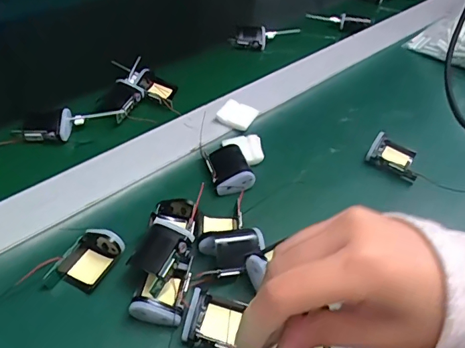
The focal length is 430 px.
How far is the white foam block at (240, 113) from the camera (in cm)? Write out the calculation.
Edge pixels: (220, 108), (251, 123)
True size ≈ 3.7 cm
Size in pixels = sqrt((251 - 220)^2 + (123 - 108)^2) = 34 px
Depth = focal length * true size / size in pixels = 430 * 3.7 / 34 = 46.8 cm
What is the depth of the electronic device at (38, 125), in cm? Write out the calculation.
Edge pixels: (11, 131), (71, 132)
True size ≈ 5.9 cm
Size in pixels = sqrt((71 - 11)^2 + (132 - 131)^2) = 60 px
Depth = focal length * true size / size in pixels = 430 * 5.9 / 60 = 42.3 cm
